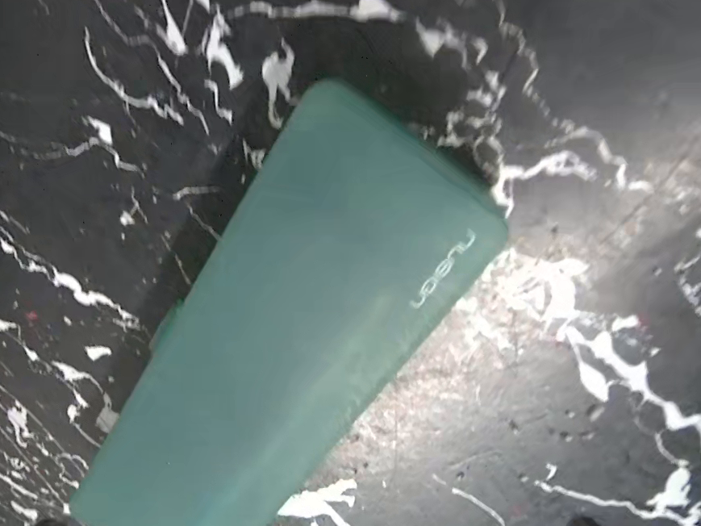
Report the depth value at the spot at pixel (644, 22).
1: 39.5 cm 2: 15.0 cm 3: 9.3 cm 4: 24.3 cm
Answer:
2
Find the depth of the spot at pixel (36, 429).
1: 24.1 cm 2: 15.7 cm
Answer:
1
Does the spot at pixel (388, 480) fall at a range of less than 10 cm from the camera?
1: No 2: Yes
Answer:
1
Find the distance between the spot at pixel (408, 5) and the camera.
1: 30.1 cm 2: 15.5 cm
Answer:
2
For this image, is the camera closer to the spot at pixel (483, 496) or not, when compared with the spot at pixel (327, 427)?
1: Yes 2: No
Answer:
2
For this image, is the spot at pixel (183, 447) less than 40 cm away from the camera?
1: No 2: Yes
Answer:
2
